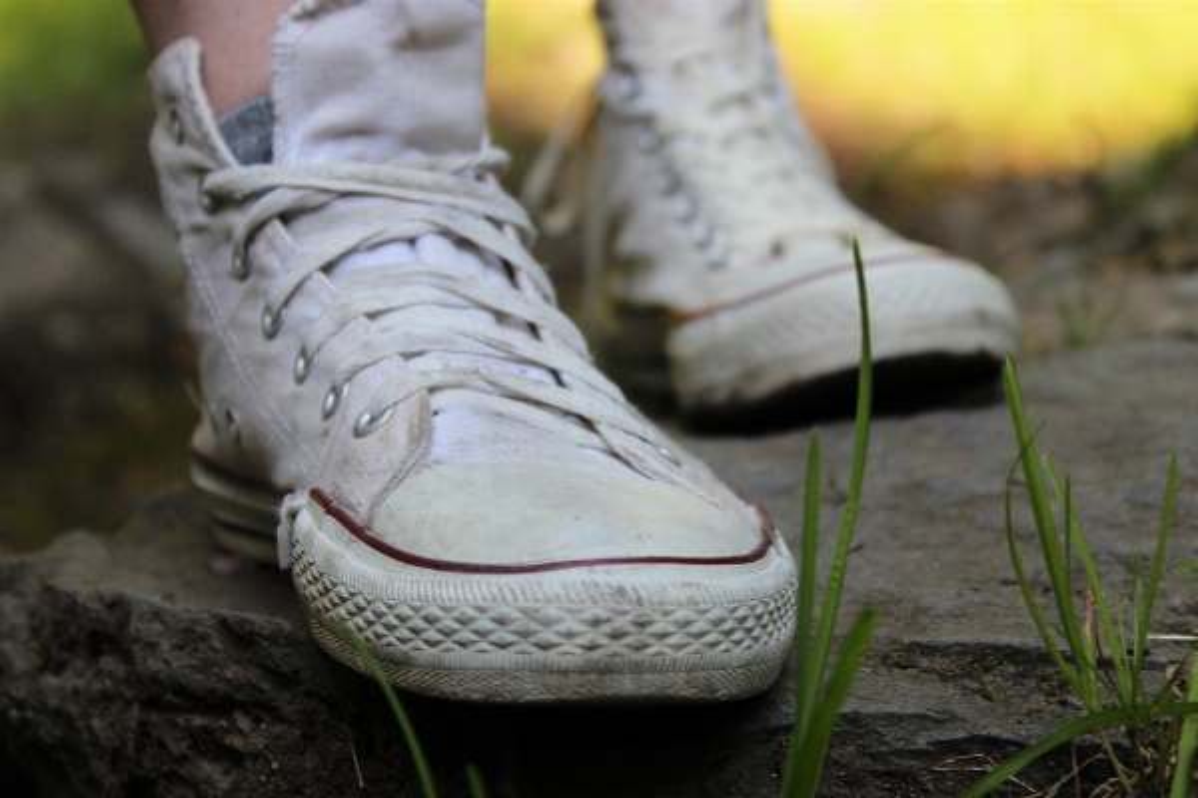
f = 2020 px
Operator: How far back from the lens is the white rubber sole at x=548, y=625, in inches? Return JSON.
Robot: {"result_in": 15.5}
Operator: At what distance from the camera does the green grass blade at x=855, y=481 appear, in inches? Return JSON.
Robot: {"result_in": 15.9}
